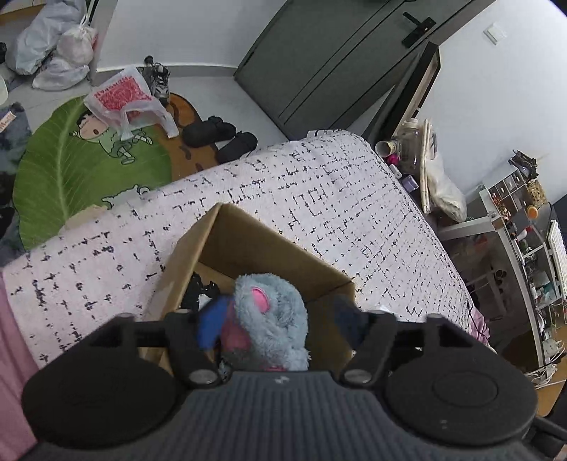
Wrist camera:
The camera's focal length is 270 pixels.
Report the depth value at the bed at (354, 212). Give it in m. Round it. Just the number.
0.48

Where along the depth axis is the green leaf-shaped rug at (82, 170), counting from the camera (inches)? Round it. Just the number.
25

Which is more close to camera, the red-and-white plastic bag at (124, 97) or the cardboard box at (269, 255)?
cardboard box

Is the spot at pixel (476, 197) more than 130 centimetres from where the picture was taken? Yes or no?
no

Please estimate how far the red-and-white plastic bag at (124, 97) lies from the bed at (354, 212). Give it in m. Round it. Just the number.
0.86

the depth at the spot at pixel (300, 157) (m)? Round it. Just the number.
0.46

